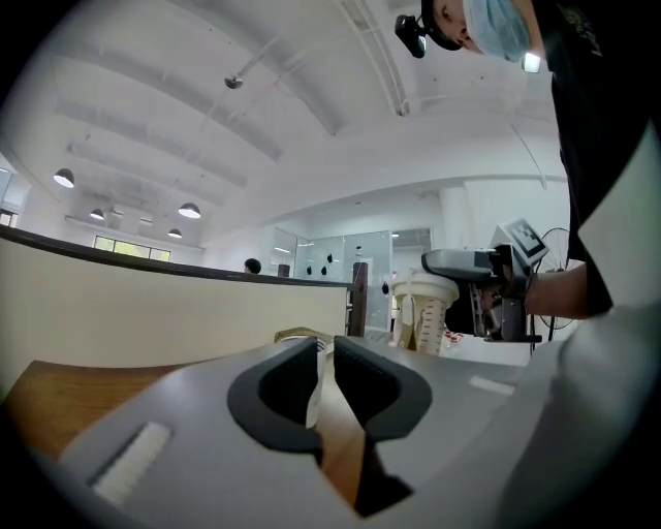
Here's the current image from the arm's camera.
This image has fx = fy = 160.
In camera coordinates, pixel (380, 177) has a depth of 5.8 feet.
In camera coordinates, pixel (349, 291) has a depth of 5.1 feet.
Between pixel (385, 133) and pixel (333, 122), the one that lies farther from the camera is pixel (333, 122).
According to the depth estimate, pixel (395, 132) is 5.7 feet from the camera.
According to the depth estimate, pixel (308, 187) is 8.0 feet from the camera.
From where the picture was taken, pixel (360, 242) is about 13.0 feet away.
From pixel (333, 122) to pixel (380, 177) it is 4.9 feet.
